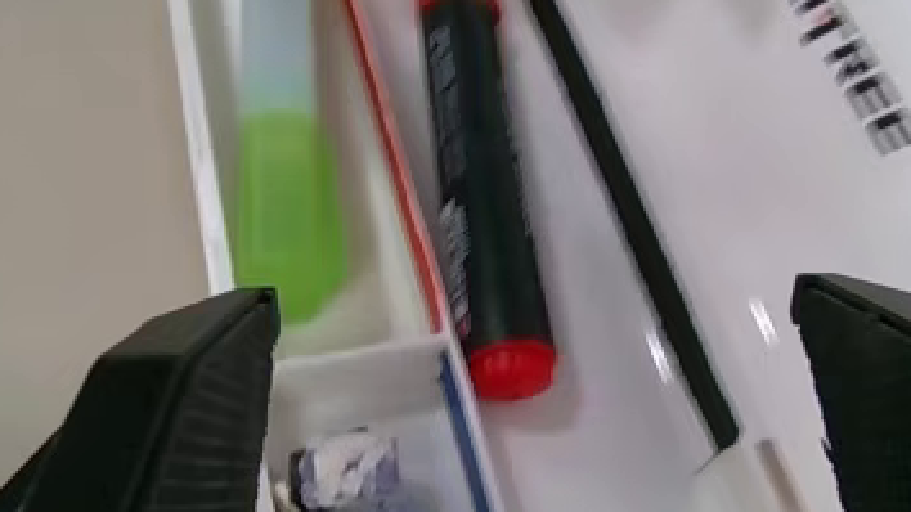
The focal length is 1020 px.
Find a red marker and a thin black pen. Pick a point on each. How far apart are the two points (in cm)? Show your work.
Red marker: at (487, 158), depth ≈ 21.1 cm
Thin black pen: at (629, 232), depth ≈ 21.7 cm
Difference across the image ≈ 3.4 cm
Depth difference = 21.7 - 21.1 = 0.6 cm
Straight-line distance = sqrt(difference across the image^2 + depth difference^2) = sqrt(3.4^2 + 0.6^2) = 3.5 cm
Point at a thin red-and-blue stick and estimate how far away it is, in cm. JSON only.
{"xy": [387, 127], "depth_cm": 21.4}
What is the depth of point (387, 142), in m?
0.22
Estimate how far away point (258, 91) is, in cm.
21.1
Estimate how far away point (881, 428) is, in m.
0.09
